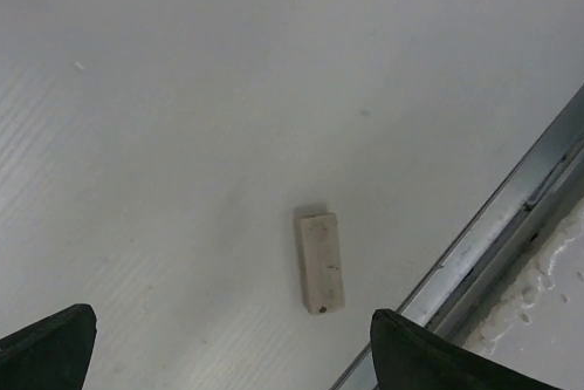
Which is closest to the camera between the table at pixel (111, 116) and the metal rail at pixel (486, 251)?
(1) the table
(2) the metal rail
1
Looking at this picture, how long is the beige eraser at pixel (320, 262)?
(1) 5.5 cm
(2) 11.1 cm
1
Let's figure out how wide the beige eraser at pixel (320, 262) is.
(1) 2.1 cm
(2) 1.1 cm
1
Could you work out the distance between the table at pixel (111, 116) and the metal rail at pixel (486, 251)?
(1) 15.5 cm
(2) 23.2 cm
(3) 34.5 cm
2
